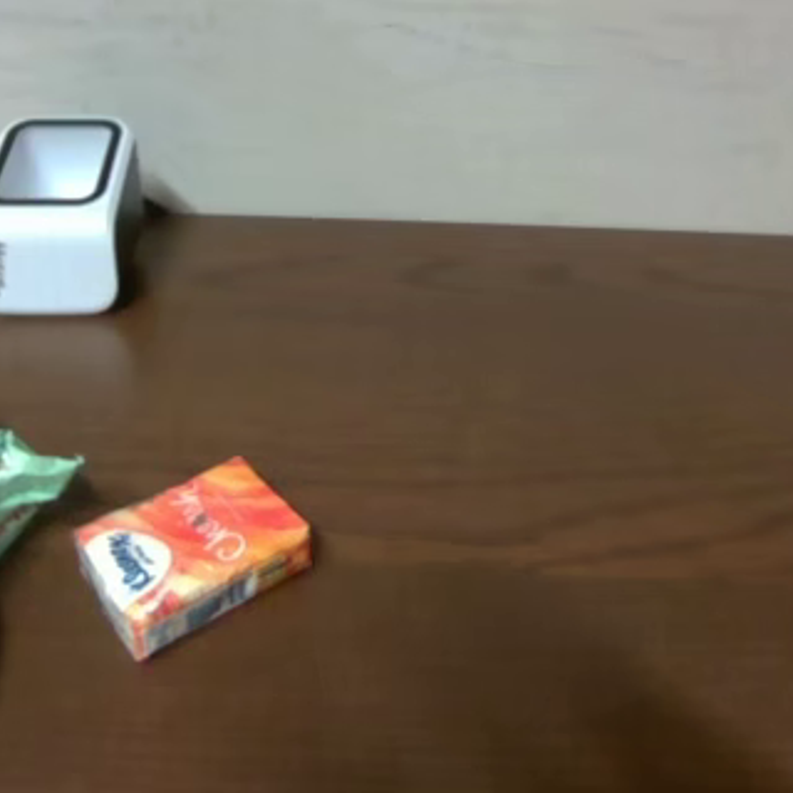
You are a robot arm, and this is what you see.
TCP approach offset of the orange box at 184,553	15.7 centimetres
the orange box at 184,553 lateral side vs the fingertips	left
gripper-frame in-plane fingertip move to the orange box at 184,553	left: 7.2 centimetres, down: 11.5 centimetres
